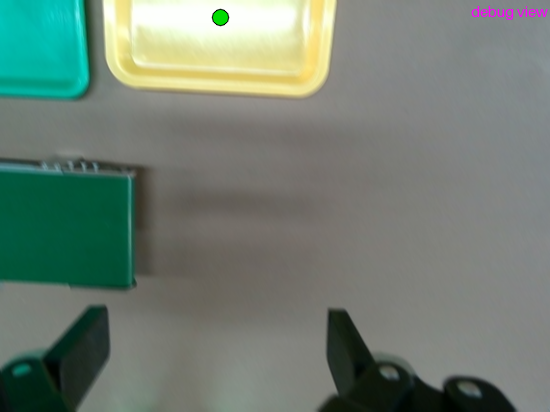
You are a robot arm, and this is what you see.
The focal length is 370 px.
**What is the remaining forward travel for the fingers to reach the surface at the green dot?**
0.317 m

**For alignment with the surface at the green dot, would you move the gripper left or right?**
left

